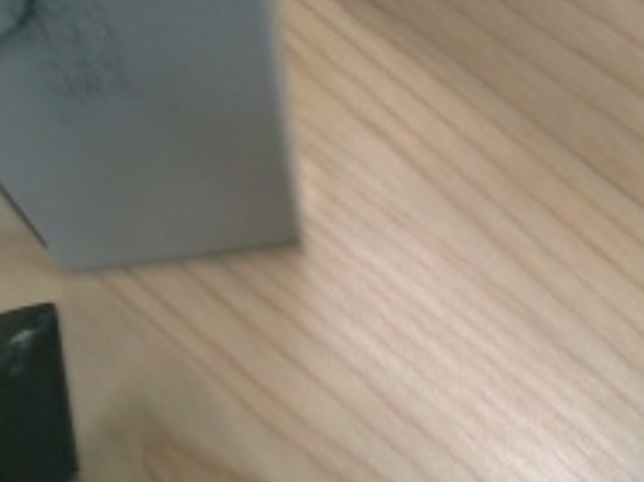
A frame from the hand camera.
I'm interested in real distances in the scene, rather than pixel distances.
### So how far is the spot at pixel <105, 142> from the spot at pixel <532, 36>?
7.8 cm

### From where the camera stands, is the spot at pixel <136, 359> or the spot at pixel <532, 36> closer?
the spot at pixel <136, 359>

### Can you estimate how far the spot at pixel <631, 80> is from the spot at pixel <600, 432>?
6.1 cm

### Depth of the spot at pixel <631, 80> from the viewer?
12.4 cm

